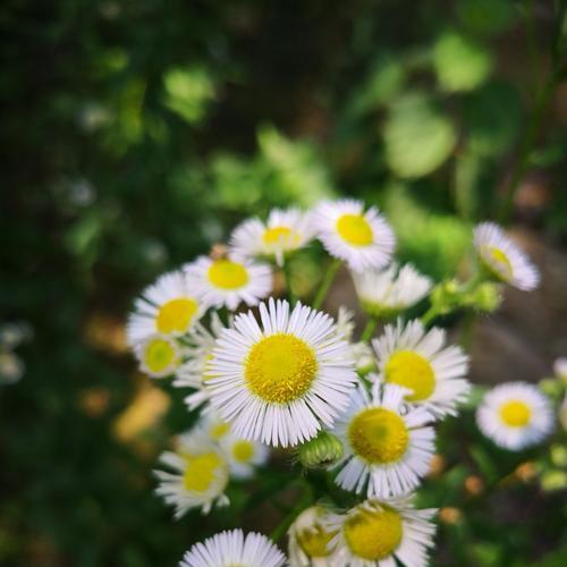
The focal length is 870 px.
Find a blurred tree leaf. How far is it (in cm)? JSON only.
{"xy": [417, 137], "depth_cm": 25.9}
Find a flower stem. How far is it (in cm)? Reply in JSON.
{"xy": [326, 282], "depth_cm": 11.3}
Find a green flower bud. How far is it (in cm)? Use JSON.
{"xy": [320, 451], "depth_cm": 9.2}
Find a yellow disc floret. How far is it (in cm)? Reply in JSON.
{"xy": [280, 367], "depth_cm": 9.7}
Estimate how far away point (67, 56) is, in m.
0.21
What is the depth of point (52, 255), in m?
0.24
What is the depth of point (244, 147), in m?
0.31
